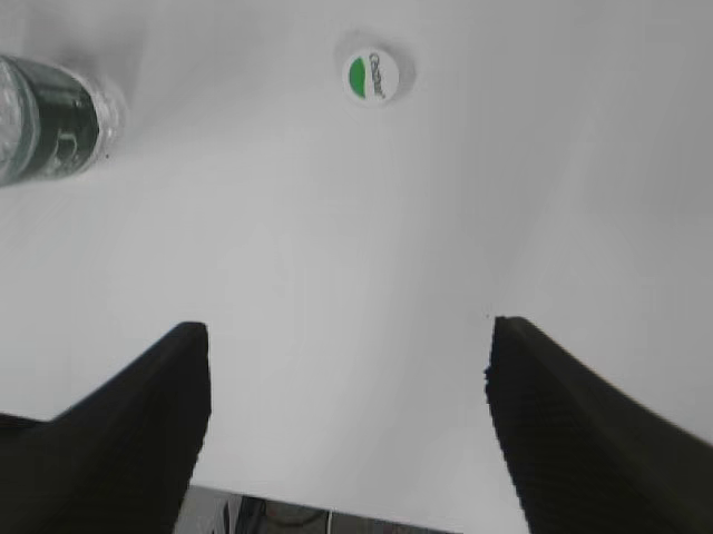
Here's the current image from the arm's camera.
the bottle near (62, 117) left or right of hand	left
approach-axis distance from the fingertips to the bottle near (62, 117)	14 centimeters
